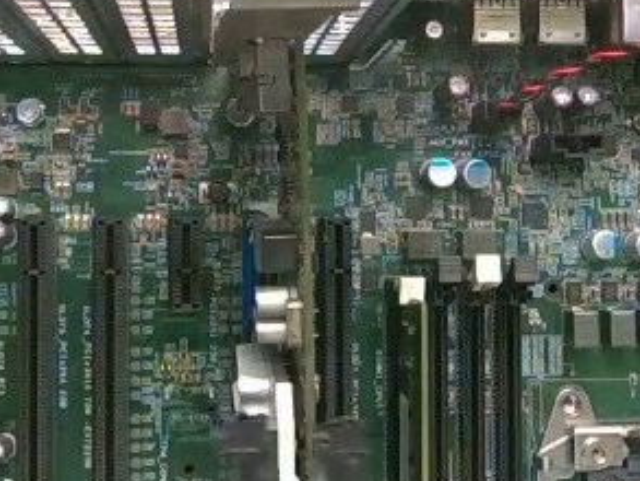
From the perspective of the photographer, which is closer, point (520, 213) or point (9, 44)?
point (9, 44)

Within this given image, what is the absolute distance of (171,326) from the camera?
238mm

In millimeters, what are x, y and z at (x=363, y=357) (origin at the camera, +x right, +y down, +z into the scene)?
(12, 32, 245)

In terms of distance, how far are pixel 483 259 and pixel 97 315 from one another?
106 mm

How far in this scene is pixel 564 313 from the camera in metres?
0.252

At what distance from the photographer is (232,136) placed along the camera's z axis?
24.0 centimetres

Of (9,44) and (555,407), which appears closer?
(9,44)

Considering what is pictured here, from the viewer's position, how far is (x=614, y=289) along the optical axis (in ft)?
0.831

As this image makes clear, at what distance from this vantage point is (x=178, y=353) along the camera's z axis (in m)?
0.239

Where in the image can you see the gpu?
[285,289]

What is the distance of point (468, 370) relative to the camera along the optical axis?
0.248 m

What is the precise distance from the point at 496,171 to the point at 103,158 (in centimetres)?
11.1

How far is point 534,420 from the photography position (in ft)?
0.825

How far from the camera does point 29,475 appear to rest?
232mm

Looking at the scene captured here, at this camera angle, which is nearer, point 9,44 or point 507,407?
point 9,44

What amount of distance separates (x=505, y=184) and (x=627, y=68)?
49mm

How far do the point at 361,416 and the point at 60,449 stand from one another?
0.084 metres

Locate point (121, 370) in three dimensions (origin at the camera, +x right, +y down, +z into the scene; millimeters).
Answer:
(-55, 36, 236)
